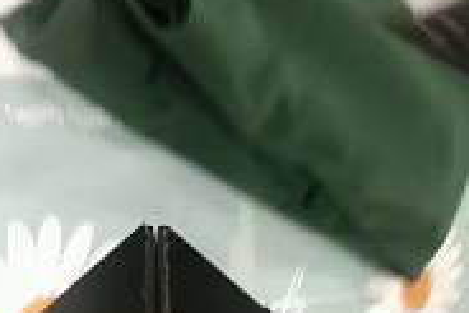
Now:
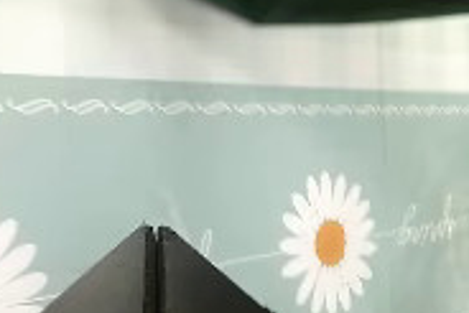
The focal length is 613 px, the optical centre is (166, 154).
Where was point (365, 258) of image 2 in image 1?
[447, 306]
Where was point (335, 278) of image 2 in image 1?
out of view
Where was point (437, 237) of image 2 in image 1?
out of view
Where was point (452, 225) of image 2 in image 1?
out of view
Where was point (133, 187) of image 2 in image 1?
[232, 220]
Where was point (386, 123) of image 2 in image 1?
out of view
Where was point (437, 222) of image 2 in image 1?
out of view
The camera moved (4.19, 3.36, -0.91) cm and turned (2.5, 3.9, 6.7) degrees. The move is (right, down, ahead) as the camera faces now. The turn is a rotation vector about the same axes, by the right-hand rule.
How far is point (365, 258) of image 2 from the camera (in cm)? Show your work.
Same point in image 1: (447, 306)
Lens distortion: small
Without the rotation = (447, 306) rotated by (-2.5, -3.9, -6.7) degrees = (418, 299)
Shift in x = 418 - 365 = 53 px
Pixels from centre = 418 - 166 = 252 px
Depth = (focal length × move right - pixels from centre × move ahead) / shift = (613 × 4.19 - 252 × (-0.91)) / 53 = (2568.47 - (-229.32)) / 53 = 2797.79 / 53 = 52.8 cm
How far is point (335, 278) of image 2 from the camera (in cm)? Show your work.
Same point in image 1: out of view, so can't triangulate
Depth ≈ 50.0 cm
